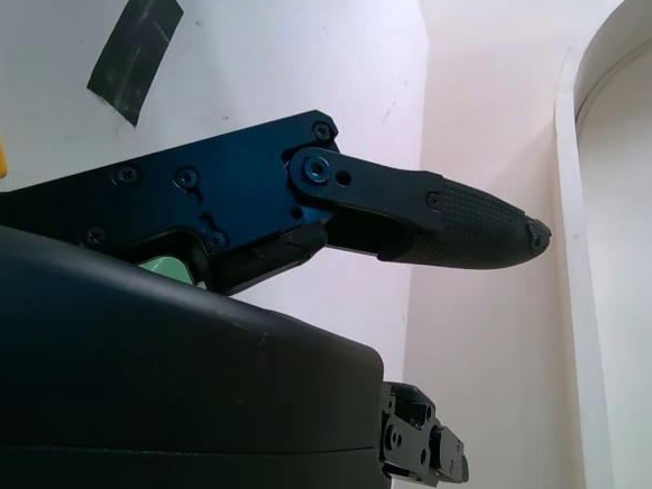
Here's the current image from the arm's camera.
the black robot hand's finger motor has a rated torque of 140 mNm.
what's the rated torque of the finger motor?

the finger motor's rated torque is 140 mNm.

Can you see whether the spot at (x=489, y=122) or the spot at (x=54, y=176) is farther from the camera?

spot at (x=489, y=122)

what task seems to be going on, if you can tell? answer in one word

unclear

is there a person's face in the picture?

no, there's no face in the picture.

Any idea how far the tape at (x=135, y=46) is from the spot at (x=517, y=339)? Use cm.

57.5

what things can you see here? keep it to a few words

black robot fingers, dark strip, pale surfaces

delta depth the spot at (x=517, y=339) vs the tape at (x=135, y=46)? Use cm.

37.5

